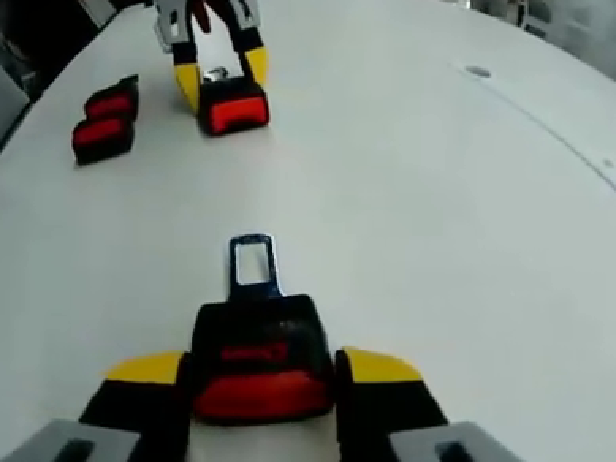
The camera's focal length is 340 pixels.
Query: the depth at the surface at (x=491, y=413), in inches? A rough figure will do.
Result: About 4 inches from the camera.
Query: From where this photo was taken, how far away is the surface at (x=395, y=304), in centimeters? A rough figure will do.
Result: The surface at (x=395, y=304) sits about 15 centimeters away.
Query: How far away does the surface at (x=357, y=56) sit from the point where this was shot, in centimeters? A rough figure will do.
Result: Somewhere near 40 centimeters.
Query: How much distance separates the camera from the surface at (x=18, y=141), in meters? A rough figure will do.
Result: I'd say 0.27 meters.
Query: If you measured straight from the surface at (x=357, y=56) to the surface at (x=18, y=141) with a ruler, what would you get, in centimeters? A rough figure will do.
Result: It comes to 44 centimeters.
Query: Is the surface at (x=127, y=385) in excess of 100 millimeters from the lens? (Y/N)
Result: N
